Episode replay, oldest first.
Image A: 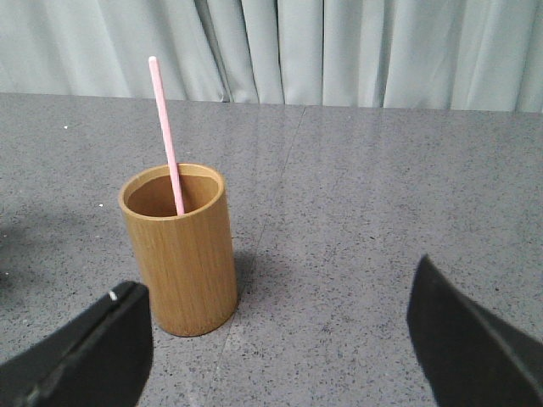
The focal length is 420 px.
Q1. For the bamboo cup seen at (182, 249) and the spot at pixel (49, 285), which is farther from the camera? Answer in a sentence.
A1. Between the bamboo cup seen at (182, 249) and the spot at pixel (49, 285), the object deeper in the scene is the spot at pixel (49, 285).

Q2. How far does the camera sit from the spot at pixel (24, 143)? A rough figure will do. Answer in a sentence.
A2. The camera's distance to the spot at pixel (24, 143) comes out to 28 inches.

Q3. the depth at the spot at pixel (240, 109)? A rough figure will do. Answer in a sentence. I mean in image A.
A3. Measured from the camera, the spot at pixel (240, 109) is 30 inches away.

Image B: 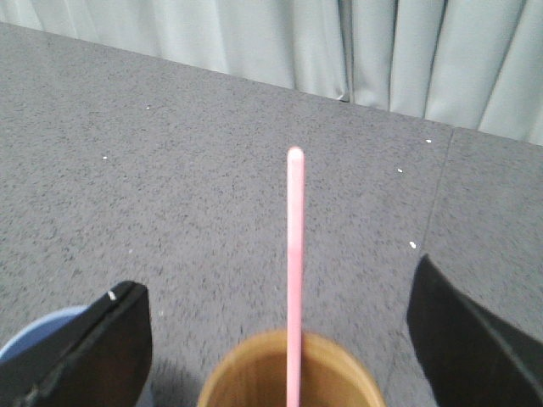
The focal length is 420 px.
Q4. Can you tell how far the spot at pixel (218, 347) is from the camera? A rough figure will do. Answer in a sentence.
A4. As far as I can tell, the spot at pixel (218, 347) is 13 inches from the camera.

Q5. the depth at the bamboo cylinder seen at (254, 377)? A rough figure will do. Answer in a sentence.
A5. From the viewpoint of this photo, the bamboo cylinder seen at (254, 377) is 8 inches away.

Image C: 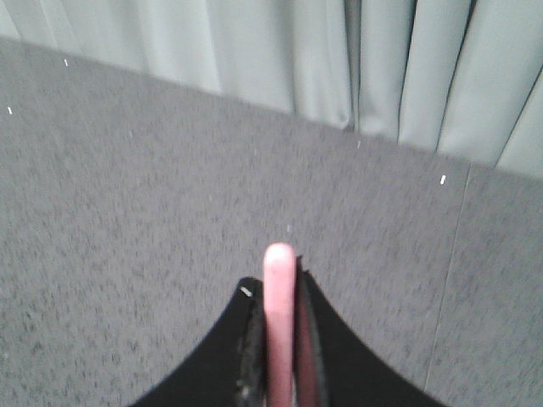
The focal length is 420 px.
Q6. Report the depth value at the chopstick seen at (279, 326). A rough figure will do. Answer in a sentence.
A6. The distance between the lens and the chopstick seen at (279, 326) is 4 inches.

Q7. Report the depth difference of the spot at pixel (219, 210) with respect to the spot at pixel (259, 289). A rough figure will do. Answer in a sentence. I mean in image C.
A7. From the viewpoint, the spot at pixel (219, 210) is farther than the spot at pixel (259, 289) by approximately 14 inches.

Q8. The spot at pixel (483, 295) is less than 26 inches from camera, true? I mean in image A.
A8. yes

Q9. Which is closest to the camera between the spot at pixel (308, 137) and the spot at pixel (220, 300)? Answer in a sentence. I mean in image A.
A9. Comparing how far the spot at pixel (308, 137) and the spot at pixel (220, 300) are from the camera, the nearer is the spot at pixel (220, 300).

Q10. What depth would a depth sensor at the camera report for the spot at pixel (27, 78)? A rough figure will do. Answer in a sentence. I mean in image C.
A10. The distance from the camera to the spot at pixel (27, 78) is 26 inches.

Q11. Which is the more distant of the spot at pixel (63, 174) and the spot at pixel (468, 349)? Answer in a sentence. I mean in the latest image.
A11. Measured from the camera, the farther of the spot at pixel (63, 174) and the spot at pixel (468, 349) is the spot at pixel (63, 174).

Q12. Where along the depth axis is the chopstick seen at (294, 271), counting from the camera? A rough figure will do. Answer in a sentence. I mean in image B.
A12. The chopstick seen at (294, 271) lies at roughly 8 inches from the camera.

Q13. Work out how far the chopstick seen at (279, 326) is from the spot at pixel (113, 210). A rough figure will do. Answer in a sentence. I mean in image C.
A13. The distance from the chopstick seen at (279, 326) to the spot at pixel (113, 210) is 15 inches.

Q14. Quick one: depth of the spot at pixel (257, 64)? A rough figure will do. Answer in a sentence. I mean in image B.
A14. The spot at pixel (257, 64) appears at a camera distance of 26 inches.

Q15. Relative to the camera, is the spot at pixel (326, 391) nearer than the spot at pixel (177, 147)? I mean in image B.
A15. yes

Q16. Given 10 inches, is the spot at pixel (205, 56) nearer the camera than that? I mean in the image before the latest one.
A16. no

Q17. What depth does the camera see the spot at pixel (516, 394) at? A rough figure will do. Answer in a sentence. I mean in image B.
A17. The spot at pixel (516, 394) appears at a camera distance of 3 inches.

